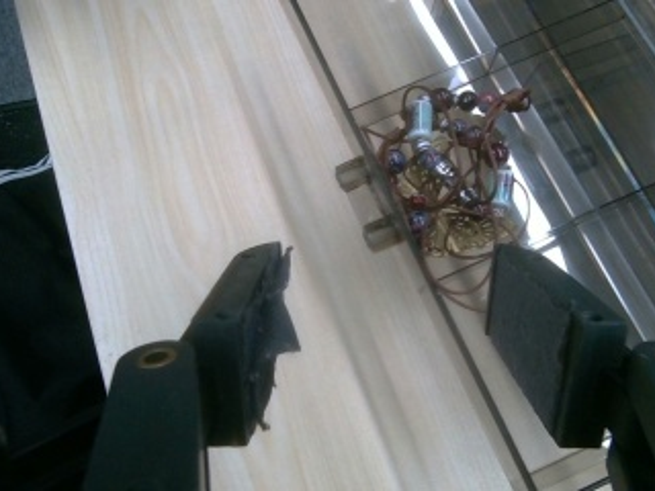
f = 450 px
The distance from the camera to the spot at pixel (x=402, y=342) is 21.9 cm.
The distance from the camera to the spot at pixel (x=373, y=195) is 15.7 cm.
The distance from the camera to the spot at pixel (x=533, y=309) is 8.1 cm.
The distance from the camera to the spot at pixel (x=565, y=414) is 7.2 cm.
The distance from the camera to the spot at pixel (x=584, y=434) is 7.3 cm.
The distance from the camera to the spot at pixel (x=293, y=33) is 26.5 cm.
